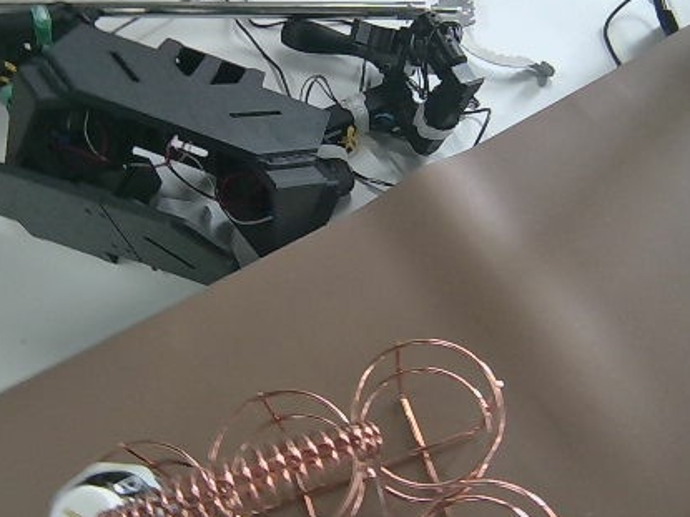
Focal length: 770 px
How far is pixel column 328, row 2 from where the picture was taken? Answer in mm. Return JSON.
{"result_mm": 803}
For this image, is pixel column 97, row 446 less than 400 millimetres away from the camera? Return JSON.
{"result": false}
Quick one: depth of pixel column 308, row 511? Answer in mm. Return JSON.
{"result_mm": 536}
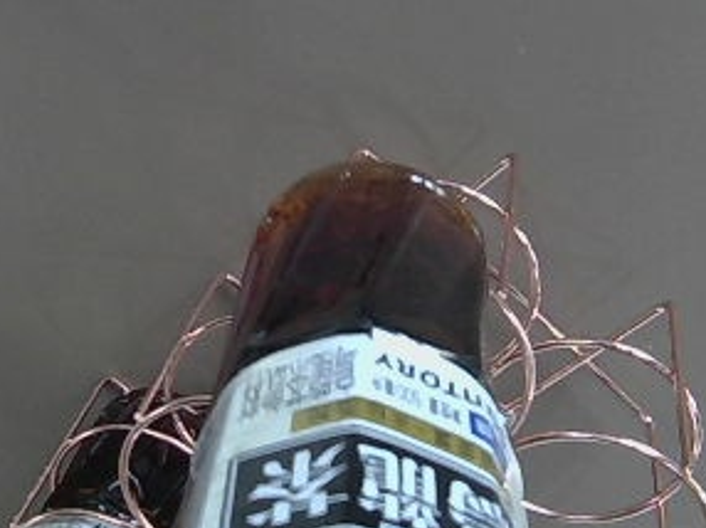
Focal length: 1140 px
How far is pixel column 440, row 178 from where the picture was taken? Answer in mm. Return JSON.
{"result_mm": 473}
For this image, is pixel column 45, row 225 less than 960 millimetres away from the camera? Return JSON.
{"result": true}
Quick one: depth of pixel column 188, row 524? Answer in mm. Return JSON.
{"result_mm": 181}
